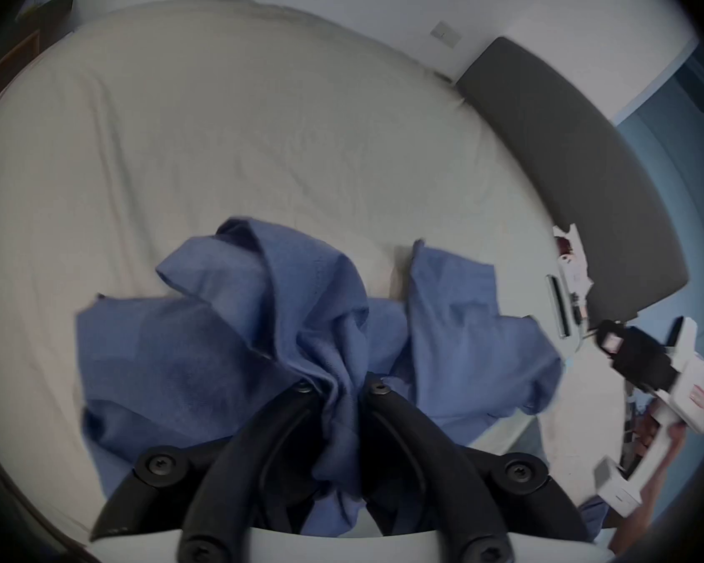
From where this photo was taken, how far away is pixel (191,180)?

It's roughly 5.7 in from the lens.

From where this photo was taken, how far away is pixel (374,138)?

It's roughly 11.0 in from the lens.

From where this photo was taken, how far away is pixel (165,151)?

It's roughly 5.5 in from the lens.

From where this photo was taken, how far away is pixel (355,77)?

It's roughly 14.0 in from the lens.

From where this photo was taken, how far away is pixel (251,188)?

It's roughly 6.7 in from the lens.

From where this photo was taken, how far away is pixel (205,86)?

It's roughly 7.1 in from the lens.

